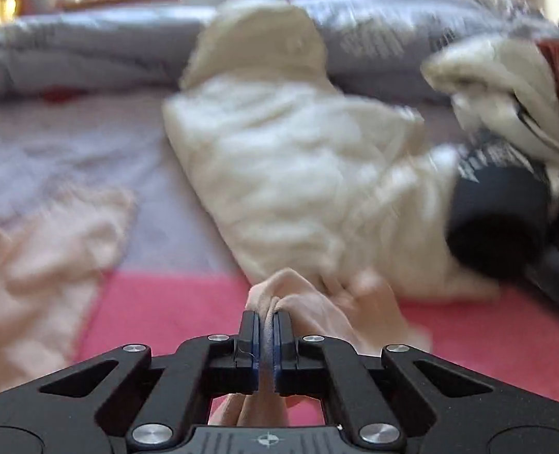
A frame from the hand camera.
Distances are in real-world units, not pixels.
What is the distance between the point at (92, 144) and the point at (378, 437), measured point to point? 62.8 centimetres
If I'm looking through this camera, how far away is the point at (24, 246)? 37.7 centimetres
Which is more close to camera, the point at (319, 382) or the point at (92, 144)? the point at (319, 382)
